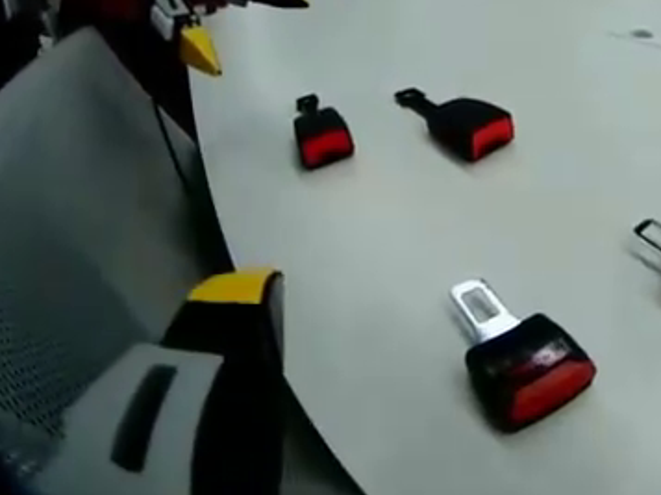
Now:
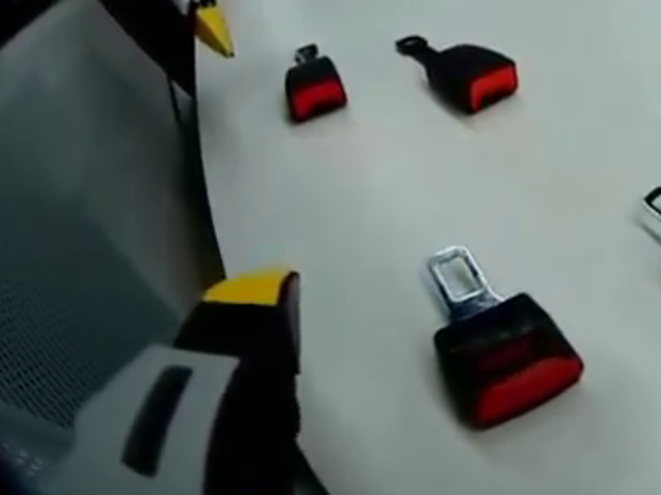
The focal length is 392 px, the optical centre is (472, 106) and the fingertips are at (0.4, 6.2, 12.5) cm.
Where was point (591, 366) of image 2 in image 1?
[600, 373]
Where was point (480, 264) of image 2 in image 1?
[495, 292]
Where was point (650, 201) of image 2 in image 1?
[639, 231]
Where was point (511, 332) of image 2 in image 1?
[531, 346]
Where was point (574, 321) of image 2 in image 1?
[583, 334]
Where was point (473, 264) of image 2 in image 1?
[490, 293]
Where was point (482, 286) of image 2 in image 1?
[500, 311]
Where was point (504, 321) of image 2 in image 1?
[524, 338]
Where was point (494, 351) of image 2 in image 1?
[518, 363]
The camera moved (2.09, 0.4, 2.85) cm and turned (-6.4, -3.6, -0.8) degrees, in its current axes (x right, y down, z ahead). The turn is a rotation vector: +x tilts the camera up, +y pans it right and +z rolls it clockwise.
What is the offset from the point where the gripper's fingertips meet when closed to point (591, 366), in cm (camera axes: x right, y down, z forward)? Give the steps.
Same point in image 1: (600, 373)
Lens distortion: too large to triangulate
Depth by eye ≈ 13.8 cm
Right of the camera ≈ 5.2 cm
Down from the camera ≈ 11.4 cm
From the fingertips = (right, down, depth) - fingertips = (5.2, 11.4, 13.8) - (0.4, 6.2, 12.5) = (4.8, 5.2, 1.3) cm
Between the fingers? no
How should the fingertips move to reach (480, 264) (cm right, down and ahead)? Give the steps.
Same point in image 1: (495, 292)
Lens distortion: significant, but it mostly cancels in the depth
Without the rotation = (495, 292) rotated by (6.4, 3.6, 0.8) degrees = (516, 242)
Parallax in x = 516 - 480 = 36 px
Pixels from centre = 516 - 472 = 44 px
Depth = (focal length · move right - pixels from centre · move ahead) / parallax = (392 · 2.09 - 44 · 2.85) / 36 = (819.28 - 125.4) / 36 = 693.88 / 36 = 19.3 cm
Right of the camera ≈ 0.4 cm
Down from the camera ≈ 8.2 cm
From the fingertips = (right, down, depth) - fingertips = (0.4, 8.2, 19.3) - (0.4, 6.2, 12.5) = (0.0, 2.0, 6.8) cm
Between the fingers? no
